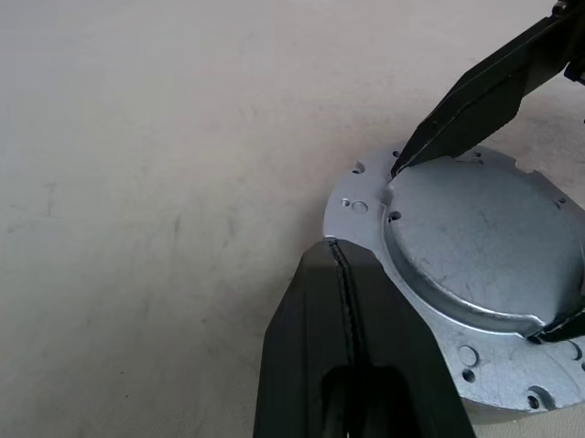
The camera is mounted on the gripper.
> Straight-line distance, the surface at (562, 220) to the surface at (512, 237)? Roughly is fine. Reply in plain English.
The surface at (562, 220) and the surface at (512, 237) are 2 centimetres apart.
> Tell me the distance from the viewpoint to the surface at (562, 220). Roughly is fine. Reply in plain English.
From where the picture was taken, the surface at (562, 220) is about 12 centimetres away.
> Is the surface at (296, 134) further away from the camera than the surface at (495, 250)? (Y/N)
Y
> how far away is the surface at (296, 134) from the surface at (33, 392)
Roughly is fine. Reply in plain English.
The Euclidean distance from the surface at (33, 392) to the surface at (296, 134) measures 15 centimetres.
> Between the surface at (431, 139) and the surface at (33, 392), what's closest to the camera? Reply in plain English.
The nearer to the camera, of the surface at (431, 139) and the surface at (33, 392), is the surface at (33, 392).
